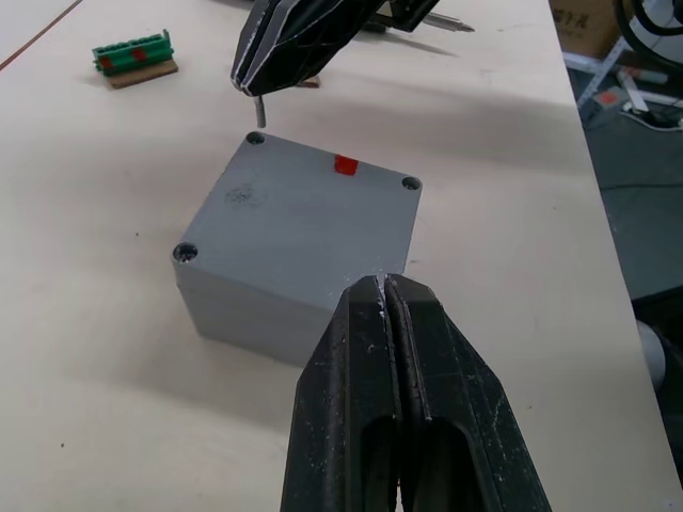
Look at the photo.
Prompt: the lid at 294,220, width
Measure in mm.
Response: About 73 mm.

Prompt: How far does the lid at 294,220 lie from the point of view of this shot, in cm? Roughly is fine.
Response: 15 cm, roughly.

